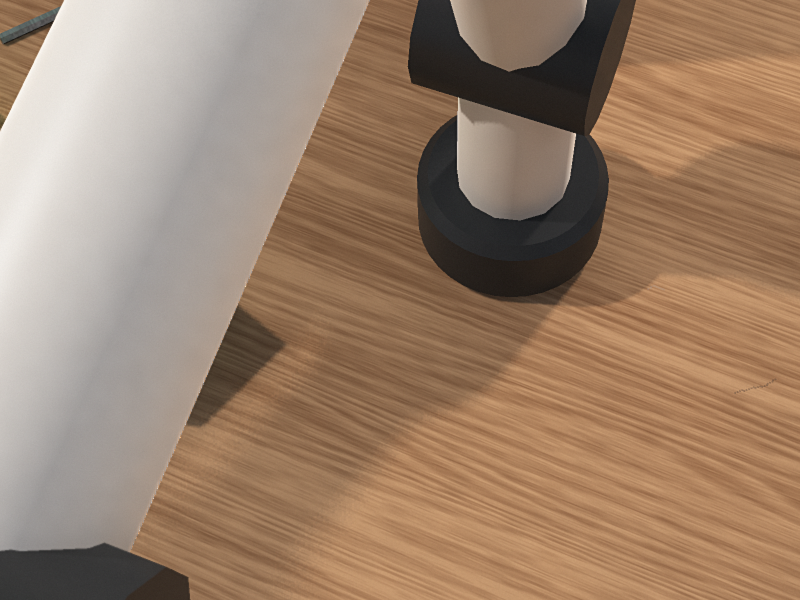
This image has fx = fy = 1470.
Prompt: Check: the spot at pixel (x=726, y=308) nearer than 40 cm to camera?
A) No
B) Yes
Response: A

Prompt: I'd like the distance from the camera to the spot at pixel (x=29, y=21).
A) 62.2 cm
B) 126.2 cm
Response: A

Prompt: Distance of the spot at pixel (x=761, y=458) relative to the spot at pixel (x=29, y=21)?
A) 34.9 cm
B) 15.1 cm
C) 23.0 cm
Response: A

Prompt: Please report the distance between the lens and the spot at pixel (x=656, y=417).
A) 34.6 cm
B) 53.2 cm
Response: B

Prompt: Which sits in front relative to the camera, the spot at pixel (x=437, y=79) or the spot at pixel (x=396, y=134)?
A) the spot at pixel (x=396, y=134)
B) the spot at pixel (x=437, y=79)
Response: B

